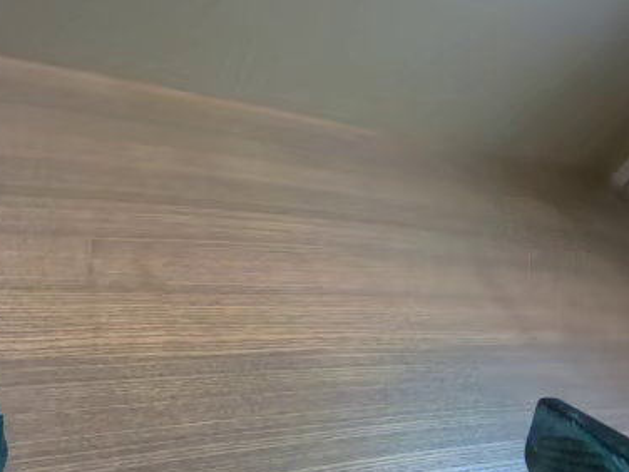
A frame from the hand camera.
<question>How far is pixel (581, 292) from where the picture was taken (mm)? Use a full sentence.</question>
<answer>From the viewpoint of this photo, pixel (581, 292) is 607 millimetres away.</answer>
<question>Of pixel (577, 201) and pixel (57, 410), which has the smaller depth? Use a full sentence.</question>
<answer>Of pixel (577, 201) and pixel (57, 410), the camera is closer to pixel (57, 410).</answer>
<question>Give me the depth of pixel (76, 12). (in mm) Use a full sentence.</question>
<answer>The scene depth at pixel (76, 12) is 516 millimetres.</answer>
